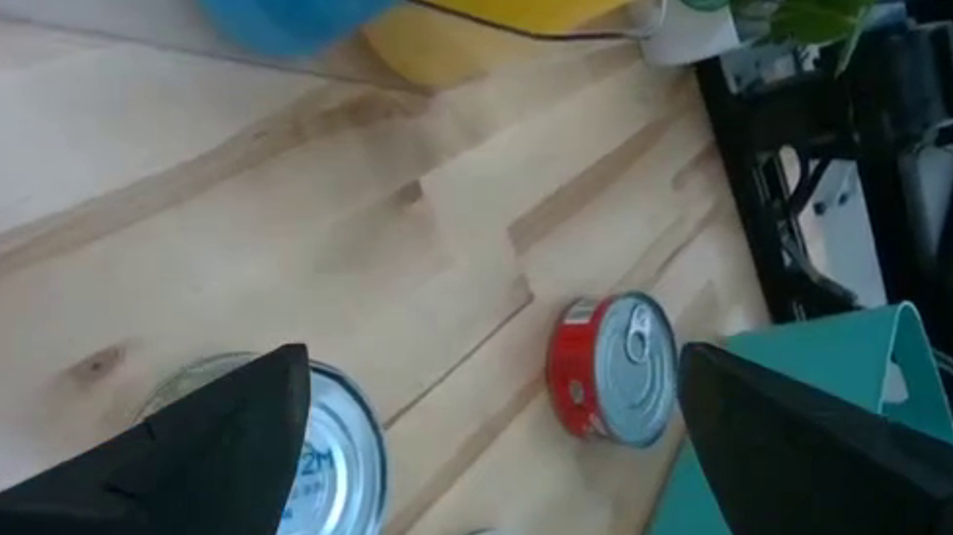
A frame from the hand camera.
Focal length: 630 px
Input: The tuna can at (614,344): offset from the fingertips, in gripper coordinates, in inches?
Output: The gripper should go 3.2 inches to the right, 4.1 inches down and 8.1 inches forward.
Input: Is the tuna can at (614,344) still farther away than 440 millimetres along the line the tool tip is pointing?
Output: no
